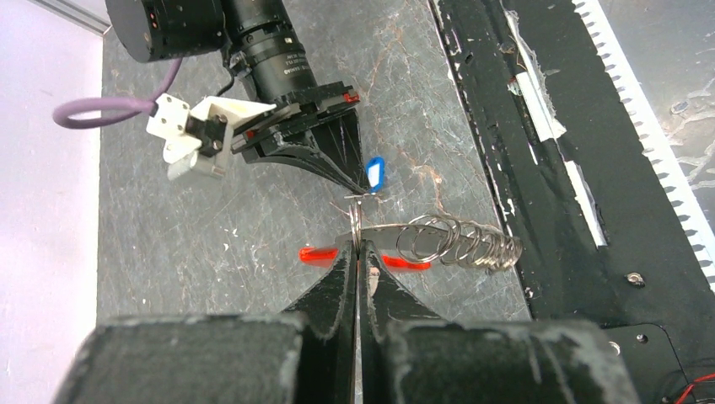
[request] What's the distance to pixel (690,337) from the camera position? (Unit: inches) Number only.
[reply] 9.5
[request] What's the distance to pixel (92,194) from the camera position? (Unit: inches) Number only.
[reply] 28.3
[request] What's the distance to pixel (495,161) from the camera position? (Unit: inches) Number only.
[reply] 13.0
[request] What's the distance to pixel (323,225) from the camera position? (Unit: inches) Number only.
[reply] 16.5
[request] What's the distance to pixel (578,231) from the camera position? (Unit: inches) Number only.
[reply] 11.3
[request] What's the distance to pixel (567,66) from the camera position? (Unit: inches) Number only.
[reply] 12.2
